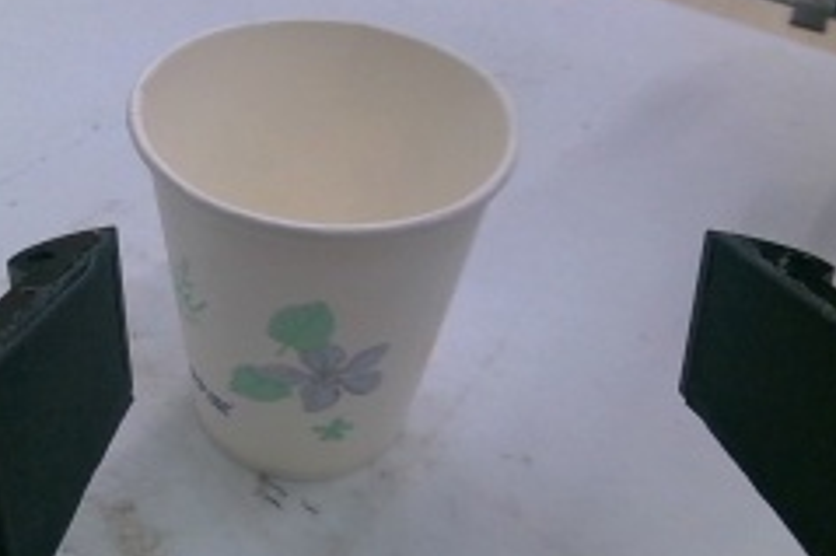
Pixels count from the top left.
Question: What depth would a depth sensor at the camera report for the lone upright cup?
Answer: approximately 114 millimetres

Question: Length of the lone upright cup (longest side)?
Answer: approximately 92 millimetres

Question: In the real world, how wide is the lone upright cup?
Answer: approximately 58 millimetres

